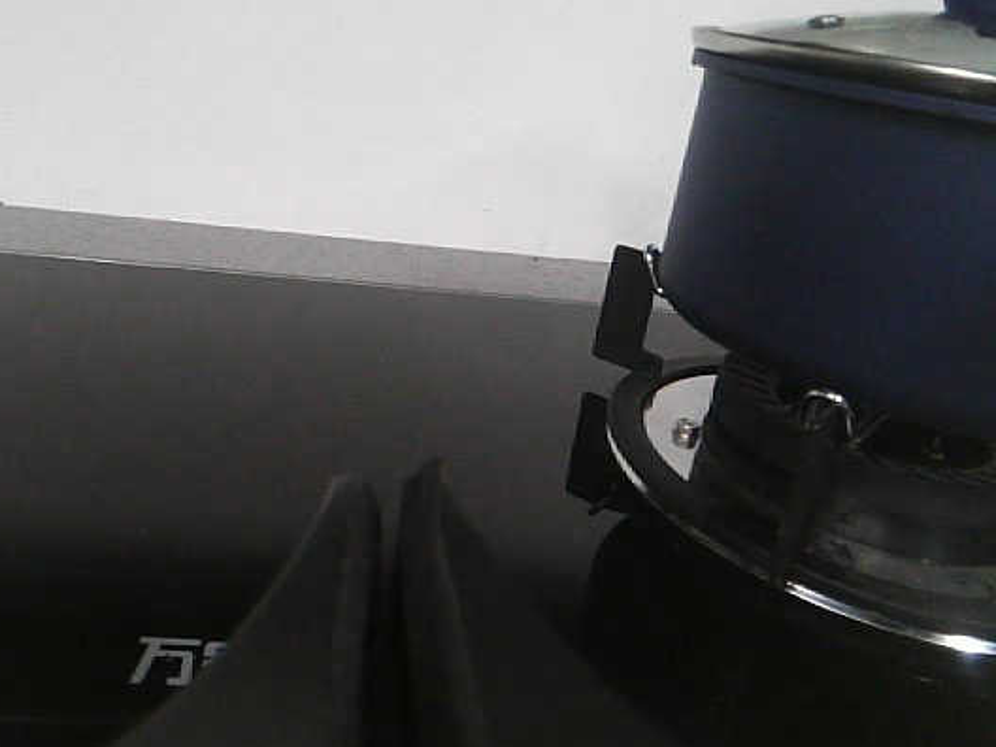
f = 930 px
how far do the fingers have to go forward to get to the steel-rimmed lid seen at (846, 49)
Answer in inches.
6.0in.
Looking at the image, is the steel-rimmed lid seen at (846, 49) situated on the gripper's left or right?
Right.
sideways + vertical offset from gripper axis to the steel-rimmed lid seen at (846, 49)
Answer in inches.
Right: 4.8in, up: 1.7in.
